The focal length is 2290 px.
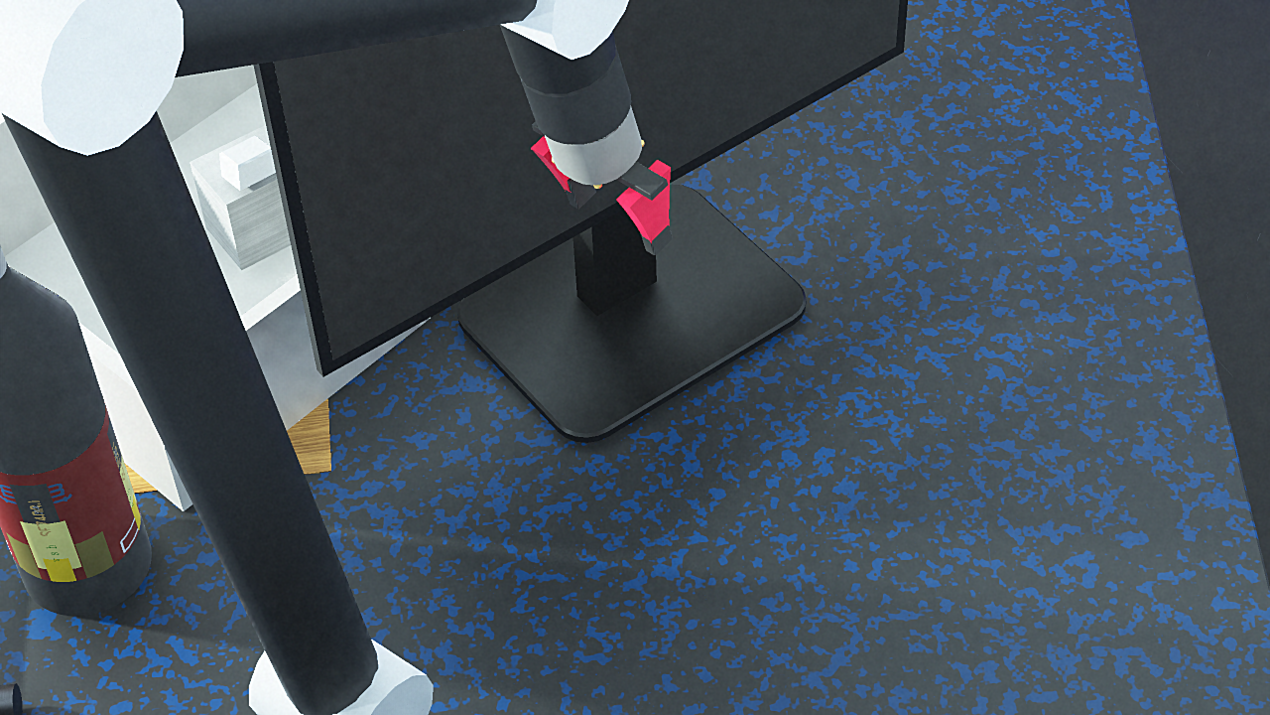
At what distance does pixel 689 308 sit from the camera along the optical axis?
1686 millimetres

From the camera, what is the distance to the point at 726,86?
1591mm

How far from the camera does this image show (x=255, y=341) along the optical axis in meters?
1.55

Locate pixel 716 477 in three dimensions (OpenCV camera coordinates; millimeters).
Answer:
(57, 83, 1597)

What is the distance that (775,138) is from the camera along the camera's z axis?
181.2 cm

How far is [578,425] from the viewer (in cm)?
161.7

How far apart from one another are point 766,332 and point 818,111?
24.6 centimetres

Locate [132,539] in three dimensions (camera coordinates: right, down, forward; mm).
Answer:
(-333, 121, 1521)

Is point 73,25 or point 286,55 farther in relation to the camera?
point 286,55

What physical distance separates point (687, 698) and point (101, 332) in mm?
534

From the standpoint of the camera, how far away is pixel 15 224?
1739 millimetres

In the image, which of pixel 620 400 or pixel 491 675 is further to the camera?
pixel 620 400

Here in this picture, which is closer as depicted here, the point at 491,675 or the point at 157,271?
the point at 157,271

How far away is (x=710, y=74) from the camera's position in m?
1.57

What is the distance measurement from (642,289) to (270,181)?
28.6 cm

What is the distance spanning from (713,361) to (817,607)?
216 millimetres

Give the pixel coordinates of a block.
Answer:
(247, 163)

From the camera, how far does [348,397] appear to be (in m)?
1.65
